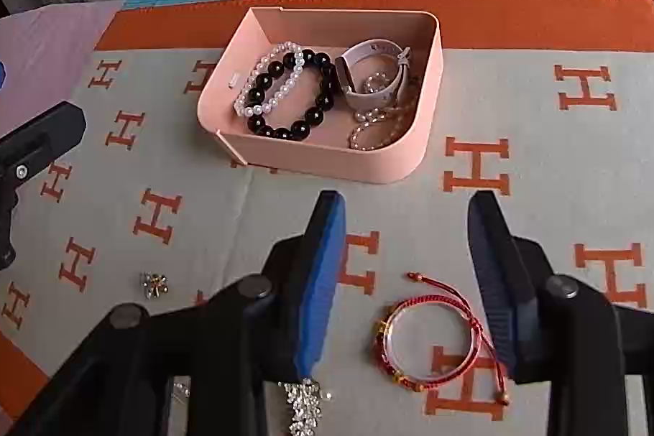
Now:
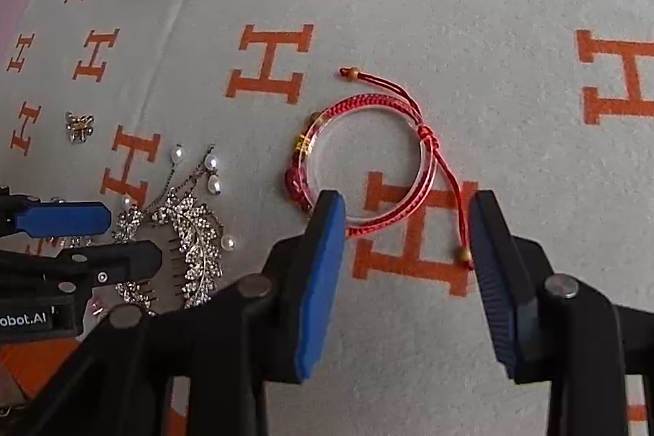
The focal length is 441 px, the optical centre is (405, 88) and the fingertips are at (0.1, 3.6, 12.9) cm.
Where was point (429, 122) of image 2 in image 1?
[476, 314]
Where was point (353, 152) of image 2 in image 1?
[421, 333]
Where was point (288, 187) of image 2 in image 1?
[375, 358]
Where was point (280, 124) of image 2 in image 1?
[360, 310]
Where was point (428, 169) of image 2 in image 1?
[476, 346]
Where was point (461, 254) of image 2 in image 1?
[499, 396]
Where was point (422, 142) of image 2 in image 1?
[472, 328]
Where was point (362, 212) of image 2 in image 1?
[430, 373]
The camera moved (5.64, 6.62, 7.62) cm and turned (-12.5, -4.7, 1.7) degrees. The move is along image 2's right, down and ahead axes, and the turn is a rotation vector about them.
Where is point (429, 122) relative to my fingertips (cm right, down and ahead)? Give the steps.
Match in image 1: (476, 314)
Lens distortion: too large to triangulate
Depth by eye ≈ 18.5 cm
Right of the camera = (x − centre x) × depth ÷ focal length = (429 − 405) × 18.5 ÷ 441 = 1.0 cm
Down from the camera = (y − centre y) × depth ÷ focal length = (122 − 88) × 18.5 ÷ 441 = 1.4 cm
Offset = (right, down, depth) − fingertips = (1.0, 1.4, 18.5) − (0.1, 3.6, 12.9) = (0.9, -2.2, 5.6) cm
Would closing now pinch that exact spot? no
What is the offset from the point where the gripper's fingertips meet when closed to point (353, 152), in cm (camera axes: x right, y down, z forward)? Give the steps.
Match in image 1: (421, 333)
Lens distortion: significant, but it mostly cancels in the depth
Corrected for the turn = (421, 333) rotated by (12.5, 4.7, -1.7) degrees = (460, 219)
Shift in x = 460 − 353 = 107 px
Pixels from centre = 460 − 405 = 55 px
Depth = (focal length × move right − pixels from centre × move ahead) ÷ shift = (441 × 5.64 − 55 × 7.62) ÷ 107 = (2487.24 − 419.1) ÷ 107 = 2068.14 ÷ 107 = 19.3 cm
Right of the camera = (x − centre x) × depth ÷ focal length = (353 − 405) × 19.3 ÷ 441 = -2.3 cm
Down from the camera = (y − centre y) × depth ÷ focal length = (152 − 88) × 19.3 ÷ 441 = 2.8 cm
Offset = (right, down, depth) − fingertips = (-2.3, 2.8, 19.3) − (0.1, 3.6, 12.9) = (-2.4, -0.8, 6.4) cm
Would closing now pinch that exact spot? no
